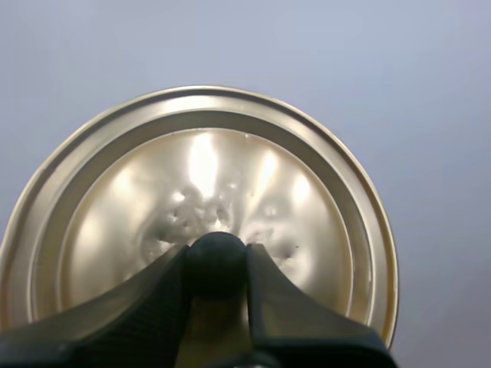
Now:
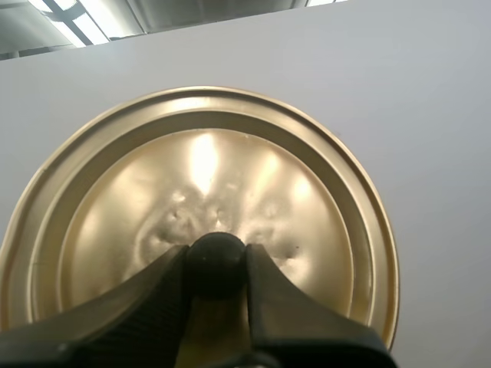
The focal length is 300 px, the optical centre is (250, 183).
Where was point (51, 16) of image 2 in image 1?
out of view
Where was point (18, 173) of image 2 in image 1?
out of view
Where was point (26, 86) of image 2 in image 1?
out of view
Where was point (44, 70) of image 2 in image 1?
out of view
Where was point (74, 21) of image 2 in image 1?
out of view
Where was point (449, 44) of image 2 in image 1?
out of view
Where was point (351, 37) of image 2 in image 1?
out of view
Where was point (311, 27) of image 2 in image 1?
out of view
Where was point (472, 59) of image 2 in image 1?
out of view
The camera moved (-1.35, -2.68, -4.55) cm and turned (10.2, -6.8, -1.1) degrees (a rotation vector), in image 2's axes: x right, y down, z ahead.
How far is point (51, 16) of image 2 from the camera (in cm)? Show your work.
In image 1: out of view, so can't triangulate
Estimated depth ≈ 248.2 cm
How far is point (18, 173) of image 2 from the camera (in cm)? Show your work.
In image 1: out of view, so can't triangulate
Estimated depth ≈ 35.5 cm
